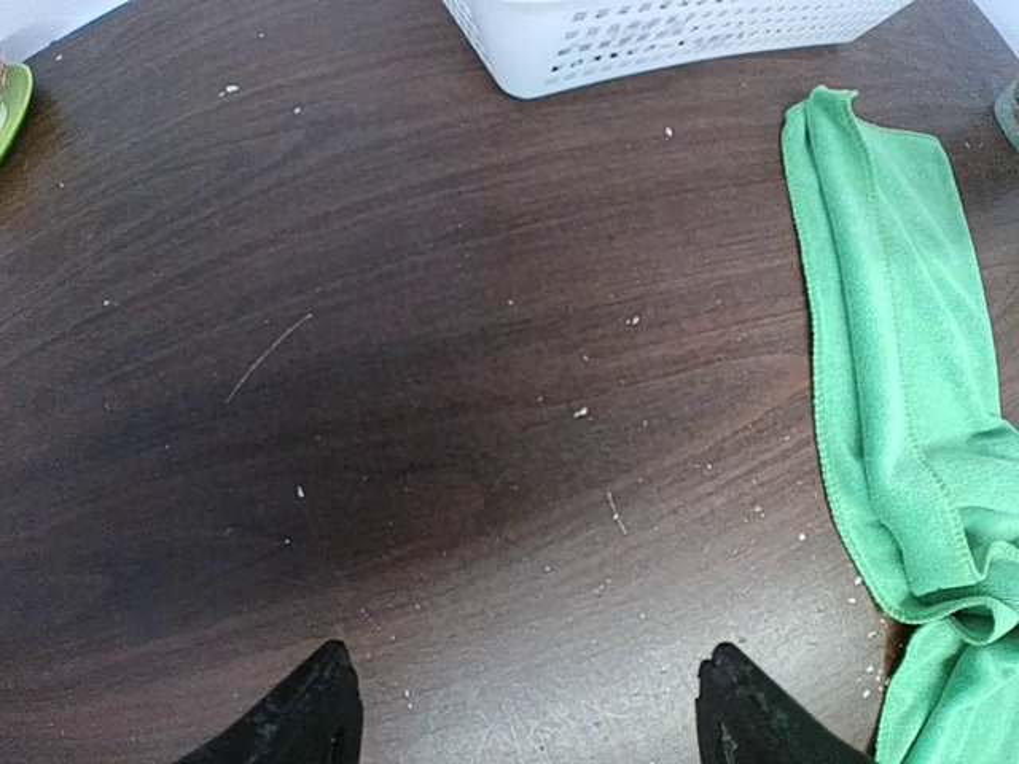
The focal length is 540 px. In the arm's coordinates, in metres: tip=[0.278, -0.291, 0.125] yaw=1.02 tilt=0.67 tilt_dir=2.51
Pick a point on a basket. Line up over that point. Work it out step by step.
Basket: at (538, 46)
Spot straight below the gripper: (509, 599)
Error right in the image ≈ 0.006 m
Error up in the image ≈ 0.221 m
Image right, in the arm's axes = (cos(yaw), sin(yaw)) = (cos(1.02), sin(1.02)) = (0.523, 0.852)
Image up, in the arm's axes = (-sin(yaw), cos(yaw)) = (-0.852, 0.523)
Move = error right × image right + error up × image up = 0.006 × (0.523, 0.852) + 0.221 × (-0.852, 0.523) = (-0.185, 0.121) m
Goal = tip + move = (0.278, -0.291) + (-0.185, 0.121) = (0.093, -0.170) m
Distance to move = √((-0.185)² + 0.121²) = 0.221 m
Lined up before moving (within 0.02 m)? 0.221 ≥ 0.02, so no
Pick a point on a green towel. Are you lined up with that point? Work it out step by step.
Green towel: at (917, 446)
Spot straight below the gripper: (509, 599)
Error right in the image ≈ 0.192 m
Error up in the image ≈ 0.058 m
Image right, in the arm's axes = (cos(yaw), sin(yaw)) = (cos(1.02), sin(1.02)) = (0.523, 0.852)
Image up, in the arm's axes = (-sin(yaw), cos(yaw)) = (-0.852, 0.523)
Move = error right × image right + error up × image up = 0.192 × (0.523, 0.852) + 0.058 × (-0.852, 0.523) = (0.051, 0.194) m
Goal = tip + move = (0.278, -0.291) + (0.051, 0.194) = (0.329, -0.097) m
Distance to move = √(0.051² + 0.194²) = 0.201 m
Lined up (within 0.02 m)? 0.201 ≥ 0.02, so no
